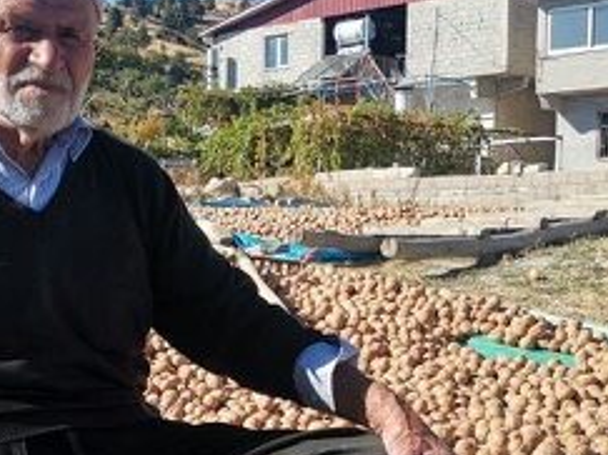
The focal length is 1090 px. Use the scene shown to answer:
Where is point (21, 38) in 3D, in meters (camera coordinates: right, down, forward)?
(-0.57, -0.38, 2.19)

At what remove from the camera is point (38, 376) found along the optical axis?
212cm

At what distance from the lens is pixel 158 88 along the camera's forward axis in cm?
3616

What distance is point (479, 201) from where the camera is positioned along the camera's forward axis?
1119cm

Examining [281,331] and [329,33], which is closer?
[281,331]

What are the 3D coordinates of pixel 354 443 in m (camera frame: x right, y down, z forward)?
(0.10, 0.42, 2.11)

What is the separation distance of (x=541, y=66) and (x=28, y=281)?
22.3 meters

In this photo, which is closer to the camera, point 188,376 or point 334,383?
point 334,383

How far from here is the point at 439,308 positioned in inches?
202

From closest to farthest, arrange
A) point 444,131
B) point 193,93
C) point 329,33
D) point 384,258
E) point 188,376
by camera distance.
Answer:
point 188,376
point 384,258
point 444,131
point 193,93
point 329,33

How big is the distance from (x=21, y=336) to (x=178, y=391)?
6.57ft

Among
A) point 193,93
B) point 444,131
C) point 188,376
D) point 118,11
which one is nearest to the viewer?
point 188,376

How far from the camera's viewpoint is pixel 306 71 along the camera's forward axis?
30.5 meters

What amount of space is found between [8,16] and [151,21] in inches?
2471

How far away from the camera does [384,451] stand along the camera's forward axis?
2.05 m

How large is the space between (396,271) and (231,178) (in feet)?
25.5

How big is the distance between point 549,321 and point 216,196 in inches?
303

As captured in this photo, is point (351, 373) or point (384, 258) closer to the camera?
point (351, 373)

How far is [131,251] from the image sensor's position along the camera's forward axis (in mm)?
2309

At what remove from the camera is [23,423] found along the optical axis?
208 centimetres

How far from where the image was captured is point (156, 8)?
6610 cm

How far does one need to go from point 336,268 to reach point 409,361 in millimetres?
1964

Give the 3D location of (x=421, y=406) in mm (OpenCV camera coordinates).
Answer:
(415, 640, 3898)
